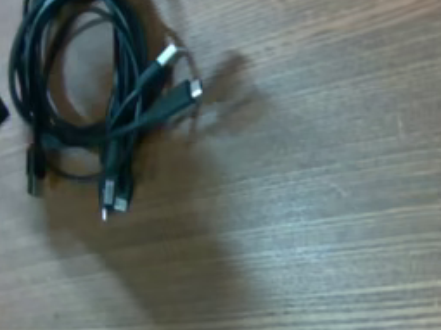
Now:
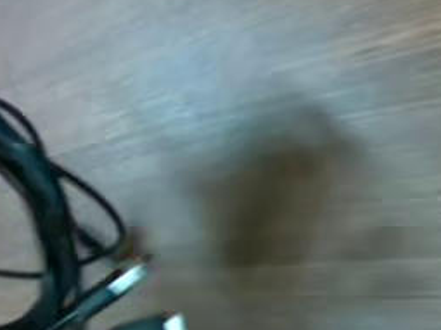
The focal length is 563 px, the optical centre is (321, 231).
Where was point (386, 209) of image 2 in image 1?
[337, 171]
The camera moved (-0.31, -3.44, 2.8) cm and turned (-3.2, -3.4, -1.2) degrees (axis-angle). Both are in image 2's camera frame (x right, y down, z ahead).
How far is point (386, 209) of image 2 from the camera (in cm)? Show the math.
Same point in image 1: (337, 171)
Lens distortion: small
Corrected for the turn = (337, 171) rotated by (3.2, 3.4, 1.2) degrees = (372, 139)
Shift in y = 139 - 209 = -70 px
Pixels from centre = 139 - 231 = -92 px
Depth = (focal length * move down - pixels from centre * move ahead) / shift = (563 * (-3.44) - (-92) * 2.8) / (-70) = (-1936.72 - (-257.6)) / (-70) = -1679.12 / (-70) = 24.0 cm
